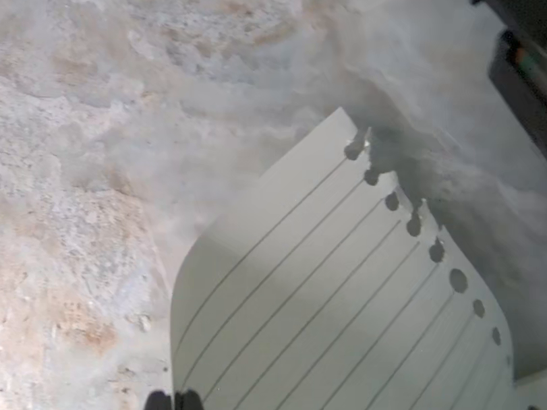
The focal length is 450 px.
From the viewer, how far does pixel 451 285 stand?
8.19 inches

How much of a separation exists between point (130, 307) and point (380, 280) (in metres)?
0.102

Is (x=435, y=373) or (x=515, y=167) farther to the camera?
(x=515, y=167)

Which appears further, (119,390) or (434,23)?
(434,23)

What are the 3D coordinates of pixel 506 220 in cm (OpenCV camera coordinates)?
(9.1, 0.4, 21.9)

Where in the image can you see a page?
(344, 320)

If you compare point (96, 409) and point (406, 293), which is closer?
point (96, 409)

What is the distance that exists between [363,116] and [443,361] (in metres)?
0.096

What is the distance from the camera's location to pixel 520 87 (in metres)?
0.161

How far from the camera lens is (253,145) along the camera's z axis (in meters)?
0.207

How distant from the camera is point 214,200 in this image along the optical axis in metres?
0.200

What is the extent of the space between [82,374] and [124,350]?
0.064 ft

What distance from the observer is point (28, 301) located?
0.181 metres

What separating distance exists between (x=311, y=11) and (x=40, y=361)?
0.191 m

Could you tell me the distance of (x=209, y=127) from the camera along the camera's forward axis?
205mm

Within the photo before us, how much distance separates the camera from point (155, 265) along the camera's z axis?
19.2cm

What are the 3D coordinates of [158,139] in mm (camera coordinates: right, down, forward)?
(-52, -28, 200)

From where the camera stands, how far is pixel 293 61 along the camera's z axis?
8.50 inches
